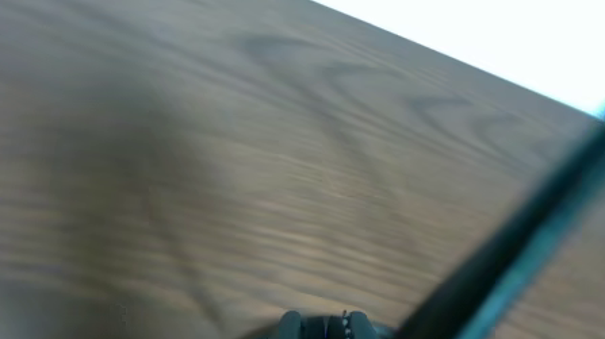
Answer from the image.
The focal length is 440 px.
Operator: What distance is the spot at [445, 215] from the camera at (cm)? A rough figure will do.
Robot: 45 centimetres
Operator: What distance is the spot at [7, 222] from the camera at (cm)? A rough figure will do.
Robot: 29 centimetres
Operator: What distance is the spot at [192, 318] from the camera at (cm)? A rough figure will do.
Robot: 31 centimetres
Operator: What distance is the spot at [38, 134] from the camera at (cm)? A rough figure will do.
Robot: 32 centimetres
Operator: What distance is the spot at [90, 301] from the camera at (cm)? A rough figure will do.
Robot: 29 centimetres
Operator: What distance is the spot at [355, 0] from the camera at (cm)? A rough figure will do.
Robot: 50 centimetres
